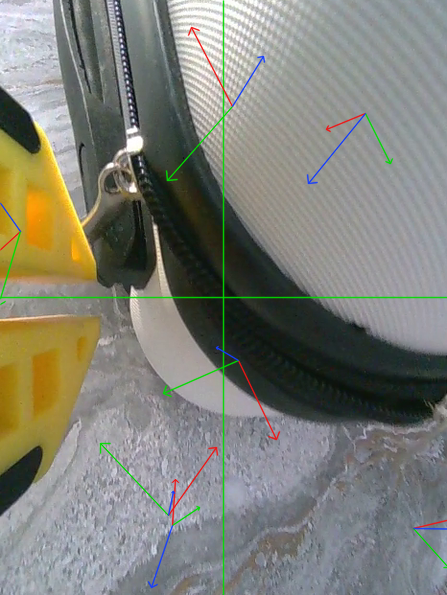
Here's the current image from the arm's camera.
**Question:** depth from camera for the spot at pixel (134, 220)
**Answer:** I'd say 0.093 m.

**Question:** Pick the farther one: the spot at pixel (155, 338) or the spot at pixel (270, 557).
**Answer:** It's the spot at pixel (270, 557).

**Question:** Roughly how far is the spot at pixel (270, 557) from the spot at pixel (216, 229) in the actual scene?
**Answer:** I get 0.160 m.

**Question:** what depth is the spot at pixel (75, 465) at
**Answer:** The spot at pixel (75, 465) sits about 0.142 m away.

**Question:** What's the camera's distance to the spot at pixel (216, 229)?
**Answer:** It's 0.065 m away.

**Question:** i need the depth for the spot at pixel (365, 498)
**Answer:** Somewhere near 0.193 m.

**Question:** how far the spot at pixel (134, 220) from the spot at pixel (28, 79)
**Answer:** 0.158 m or so.

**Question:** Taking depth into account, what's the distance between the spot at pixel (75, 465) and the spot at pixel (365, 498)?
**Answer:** Roughly 0.145 m in a straight line.

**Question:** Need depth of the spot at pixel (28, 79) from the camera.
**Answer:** 0.192 m or so.

